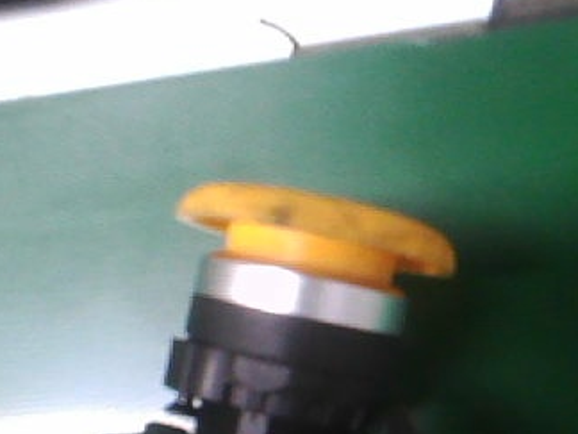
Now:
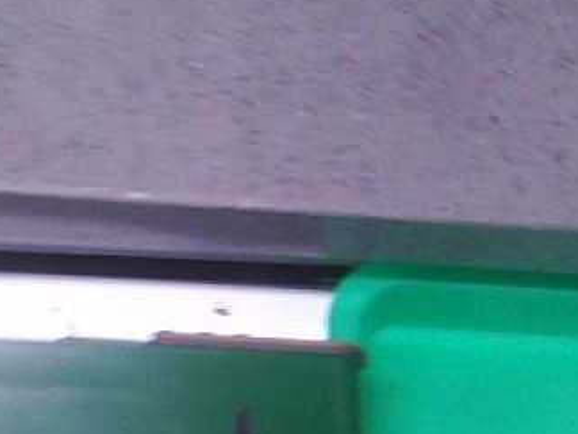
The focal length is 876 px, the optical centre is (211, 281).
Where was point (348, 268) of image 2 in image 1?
out of view
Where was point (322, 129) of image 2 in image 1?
out of view
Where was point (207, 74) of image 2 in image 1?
out of view
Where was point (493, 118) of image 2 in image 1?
out of view
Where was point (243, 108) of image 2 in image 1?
out of view
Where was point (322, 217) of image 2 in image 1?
out of view
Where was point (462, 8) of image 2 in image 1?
out of view
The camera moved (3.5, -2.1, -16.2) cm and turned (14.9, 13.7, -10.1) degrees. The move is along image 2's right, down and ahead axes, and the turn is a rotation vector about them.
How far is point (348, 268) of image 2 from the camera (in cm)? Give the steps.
Same point in image 1: out of view, so can't triangulate
Depth ~ 38.4 cm
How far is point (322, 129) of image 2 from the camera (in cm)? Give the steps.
Same point in image 1: out of view, so can't triangulate
Depth ~ 33.8 cm
